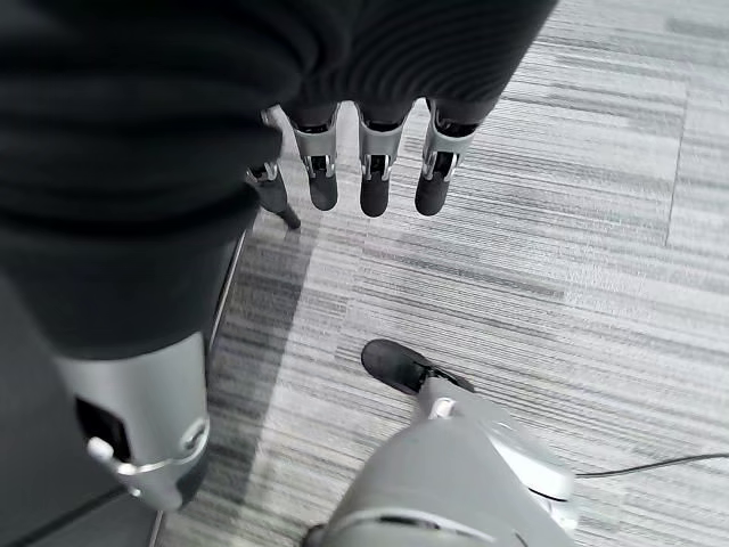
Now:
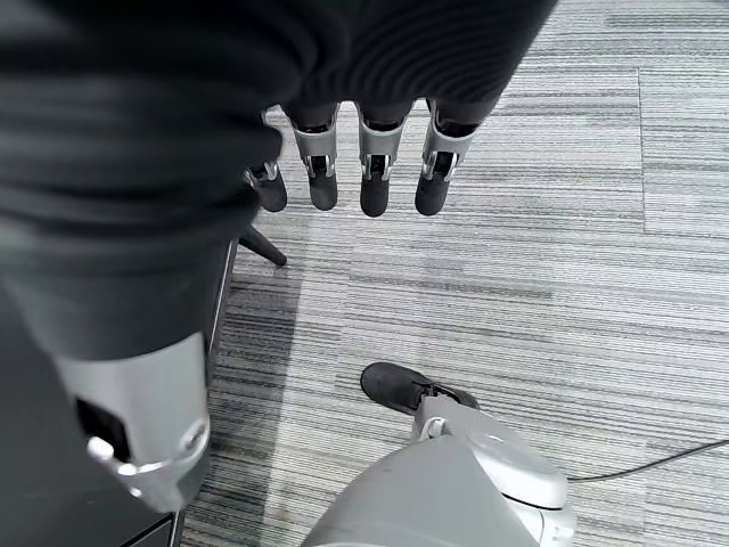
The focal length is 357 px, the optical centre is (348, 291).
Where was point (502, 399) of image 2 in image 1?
[499, 389]
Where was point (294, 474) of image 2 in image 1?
[284, 437]
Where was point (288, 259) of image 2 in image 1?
[302, 223]
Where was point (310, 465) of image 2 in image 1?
[301, 430]
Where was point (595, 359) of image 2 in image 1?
[596, 362]
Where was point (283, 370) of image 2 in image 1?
[284, 335]
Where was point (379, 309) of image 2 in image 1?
[389, 286]
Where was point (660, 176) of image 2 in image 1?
[690, 191]
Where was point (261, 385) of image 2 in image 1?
[261, 346]
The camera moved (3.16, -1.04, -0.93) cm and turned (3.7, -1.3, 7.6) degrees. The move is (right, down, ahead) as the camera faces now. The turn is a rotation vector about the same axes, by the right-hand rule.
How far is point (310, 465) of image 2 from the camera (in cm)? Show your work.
Match in image 1: (301, 430)
Lens distortion: small
Without the rotation = (301, 430) rotated by (-3.7, 1.3, -7.6) degrees = (329, 462)
Parallax in x = 329 - 310 = 19 px
Pixels from centre = 329 - 348 = -19 px
Depth = (focal length × move right - pixels from centre × move ahead) / parallax = (357 × 3.16 - (-19) × (-0.93)) / 19 = (1128.12 - 17.67) / 19 = 1110.45 / 19 = 58.4 cm
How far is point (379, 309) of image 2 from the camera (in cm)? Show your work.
Match in image 1: (389, 286)
Lens distortion: small
Without the rotation = (389, 286) rotated by (-3.7, 1.3, -7.6) degrees = (398, 303)
Parallax in x = 398 - 379 = 19 px
Pixels from centre = 398 - 348 = 50 px
Depth = (focal length × move right - pixels from centre × move ahead) / parallax = (357 × 3.16 - 50 × (-0.93)) / 19 = (1128.12 - (-46.5)) / 19 = 1174.62 / 19 = 61.8 cm
